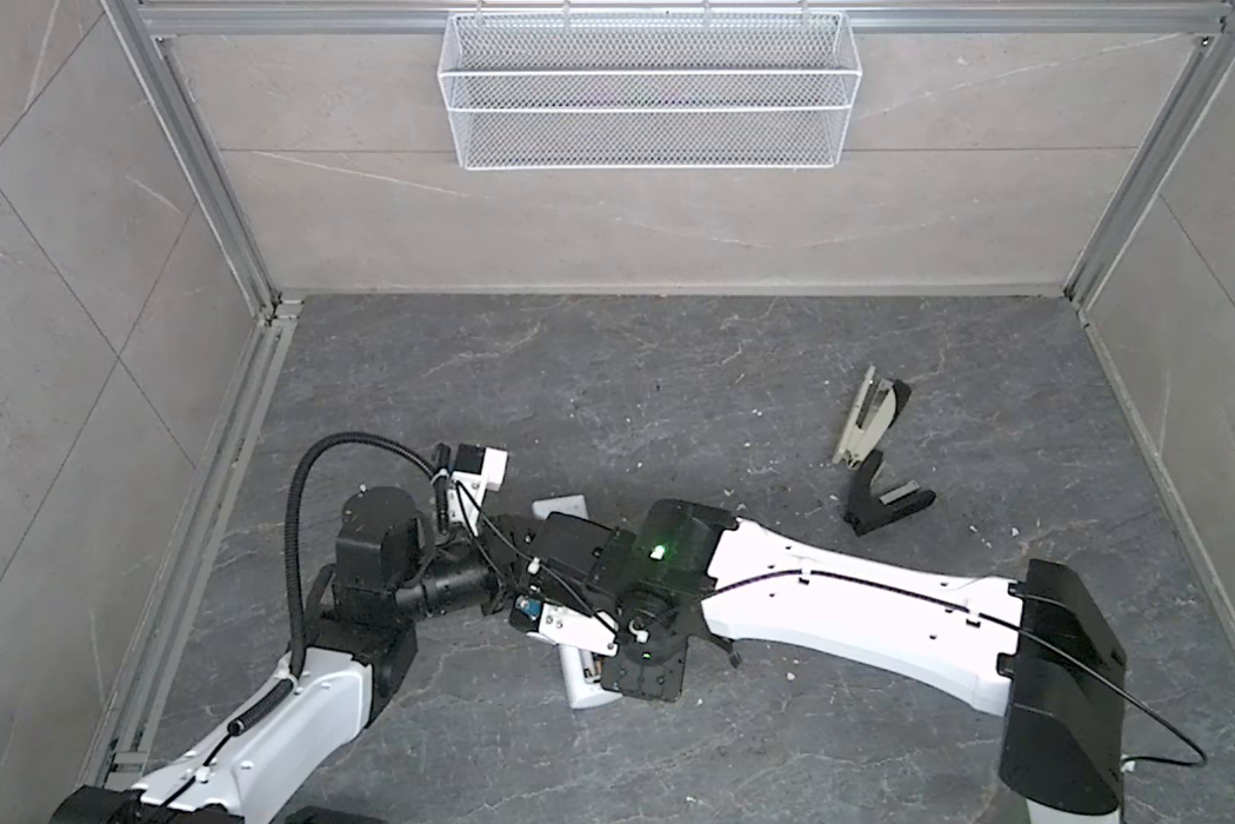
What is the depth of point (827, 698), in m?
0.871
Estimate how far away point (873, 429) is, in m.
1.055
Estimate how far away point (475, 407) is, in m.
1.103
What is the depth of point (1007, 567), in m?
0.966
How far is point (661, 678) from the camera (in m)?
0.688
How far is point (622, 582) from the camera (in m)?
0.550
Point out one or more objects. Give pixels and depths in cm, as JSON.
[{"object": "black stapler base piece", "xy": [866, 511], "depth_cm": 98.7}, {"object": "white wire mesh basket", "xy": [499, 115], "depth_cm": 100.3}]
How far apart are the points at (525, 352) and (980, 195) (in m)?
0.651
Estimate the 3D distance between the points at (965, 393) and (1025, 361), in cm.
10.6
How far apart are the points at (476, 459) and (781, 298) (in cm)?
59.8
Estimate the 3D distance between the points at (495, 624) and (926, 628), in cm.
55.7
